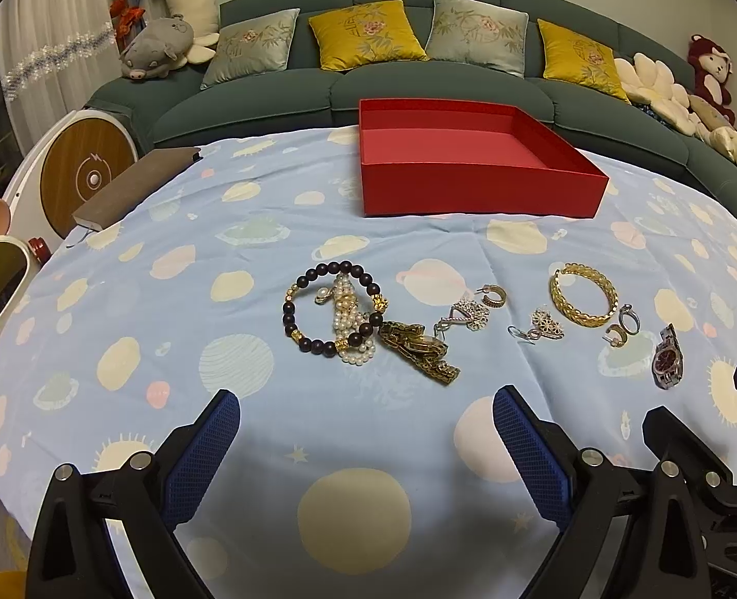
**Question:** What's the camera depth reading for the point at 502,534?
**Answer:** 107 mm.

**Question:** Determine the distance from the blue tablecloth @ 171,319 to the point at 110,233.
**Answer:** 224 mm.

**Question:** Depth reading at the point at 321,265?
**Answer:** 202 mm.

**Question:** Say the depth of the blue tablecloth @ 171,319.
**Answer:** 202 mm.

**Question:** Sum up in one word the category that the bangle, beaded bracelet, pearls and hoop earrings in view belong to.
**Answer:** Jewelry

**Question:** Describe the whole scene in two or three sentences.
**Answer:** Several pieces of jewelry and two watches are spread out on a light blue cloth printed with planets and stars, with an open red box behind them. A green sofa with yellow and pale cushions and some plush toys fills the background. Two dark gripper fingers with blue pads reach in from the bottom of the picture.

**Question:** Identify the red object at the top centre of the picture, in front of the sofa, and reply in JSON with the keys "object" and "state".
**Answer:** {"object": "box", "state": "open"}

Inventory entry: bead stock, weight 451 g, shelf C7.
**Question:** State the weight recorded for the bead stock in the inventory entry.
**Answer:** The recorded weight of the bead stock is 451 g.

